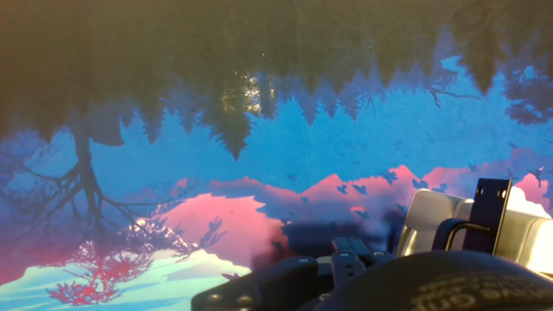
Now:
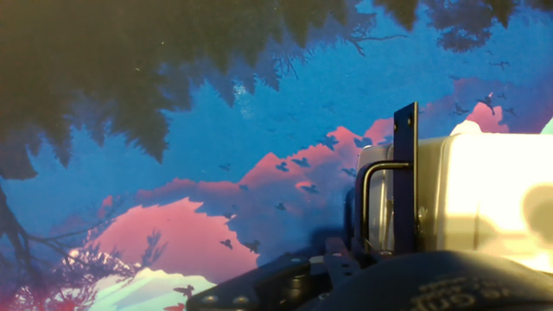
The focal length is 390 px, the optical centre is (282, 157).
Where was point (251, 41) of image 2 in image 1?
[342, 71]
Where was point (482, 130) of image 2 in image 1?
[526, 199]
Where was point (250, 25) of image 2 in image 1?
[344, 56]
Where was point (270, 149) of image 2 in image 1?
[335, 171]
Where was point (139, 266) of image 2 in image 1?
[196, 246]
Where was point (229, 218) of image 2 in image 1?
[285, 223]
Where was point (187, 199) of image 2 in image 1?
[252, 197]
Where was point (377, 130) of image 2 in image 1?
[434, 176]
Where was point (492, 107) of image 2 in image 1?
[540, 180]
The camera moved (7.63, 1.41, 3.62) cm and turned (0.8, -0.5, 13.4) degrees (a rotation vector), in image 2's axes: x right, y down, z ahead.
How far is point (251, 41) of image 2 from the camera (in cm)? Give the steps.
In image 1: (342, 71)
Lens distortion: small
Without the rotation = (342, 71) rotated by (-0.8, 0.5, -13.4) degrees = (324, 65)
Shift in x = 324 - 251 = 73 px
Pixels from centre = 324 - 282 = 42 px
Depth = (focal length · move right - pixels from centre · move ahead) / shift = (390 · 7.63 - 42 · 3.62) / 73 = (2975.7 - 152.04) / 73 = 2823.66 / 73 = 38.7 cm
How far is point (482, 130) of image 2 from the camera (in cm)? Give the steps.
In image 1: (526, 199)
Lens distortion: small
Without the rotation = (526, 199) rotated by (-0.8, 0.5, -13.4) degrees = (535, 146)
Shift in x = 535 - 482 = 53 px
Pixels from centre = 535 - 282 = 253 px
Depth = (focal length · move right - pixels from centre · move ahead) / shift = (390 · 7.63 - 253 · 3.62) / 53 = (2975.7 - 915.86) / 53 = 2059.84 / 53 = 38.9 cm
